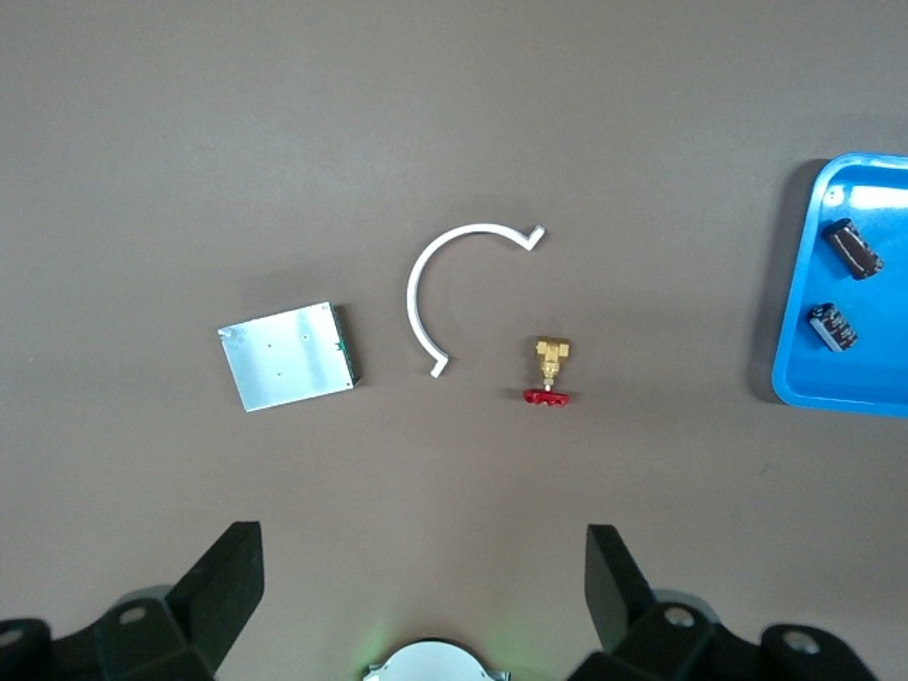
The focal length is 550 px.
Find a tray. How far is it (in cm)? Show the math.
Position in the image: (861, 187)
Edges: (839, 156), (839, 409)
Apparent size = 409 - 156 = 253 px
True size ≈ 26.4 cm
Depth = focal length × true size / apparent size = 550 × 26.4 / 253 = 57.4 cm
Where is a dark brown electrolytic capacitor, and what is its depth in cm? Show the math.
Position in the image: (843, 234)
Edges: (833, 223), (872, 274)
Apparent size = √((872 - 833)² + (274 - 223)²) = 64 px
True size ≈ 6.5 cm
Depth = focal length × true size / apparent size = 550 × 6.5 / 64 = 55.9 cm
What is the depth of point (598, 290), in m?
0.608
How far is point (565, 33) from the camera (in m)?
0.553
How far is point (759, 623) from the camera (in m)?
0.686
